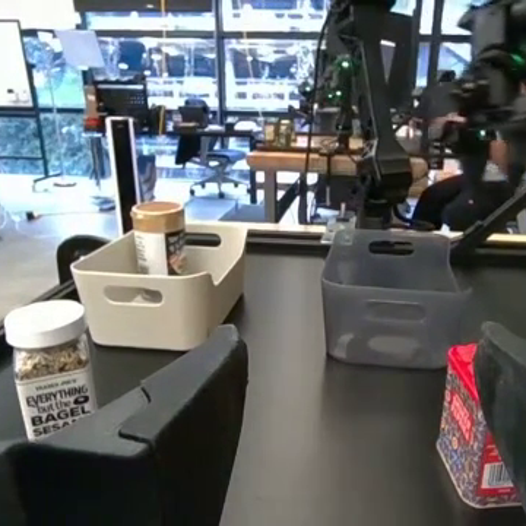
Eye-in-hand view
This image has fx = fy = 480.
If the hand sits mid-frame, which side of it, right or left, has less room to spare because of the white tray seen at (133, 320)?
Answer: left
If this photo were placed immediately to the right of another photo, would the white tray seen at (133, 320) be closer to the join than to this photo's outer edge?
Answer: yes
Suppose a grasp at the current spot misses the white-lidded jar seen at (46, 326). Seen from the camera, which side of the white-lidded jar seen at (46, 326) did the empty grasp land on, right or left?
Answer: right
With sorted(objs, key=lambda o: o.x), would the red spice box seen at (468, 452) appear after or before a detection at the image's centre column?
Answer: after
